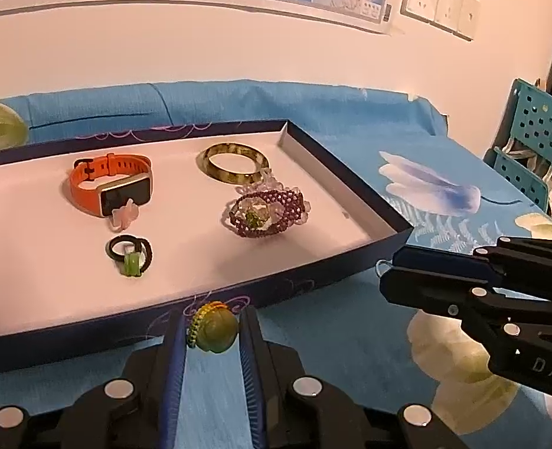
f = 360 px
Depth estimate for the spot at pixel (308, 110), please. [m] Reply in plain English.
Roughly 0.46 m from the viewpoint.
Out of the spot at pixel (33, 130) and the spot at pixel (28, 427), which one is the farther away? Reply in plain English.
The spot at pixel (33, 130).
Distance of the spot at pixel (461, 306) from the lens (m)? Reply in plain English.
The depth is 0.14 m.
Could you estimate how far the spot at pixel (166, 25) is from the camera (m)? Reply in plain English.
That's 0.33 m.
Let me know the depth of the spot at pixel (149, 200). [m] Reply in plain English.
Depth: 0.26 m.
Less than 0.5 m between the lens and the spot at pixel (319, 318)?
Yep
